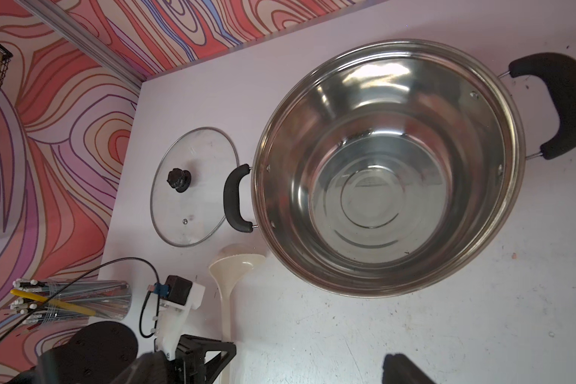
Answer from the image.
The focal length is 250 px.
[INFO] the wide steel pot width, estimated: 10.5 inches
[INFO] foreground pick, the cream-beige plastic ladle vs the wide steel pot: The wide steel pot
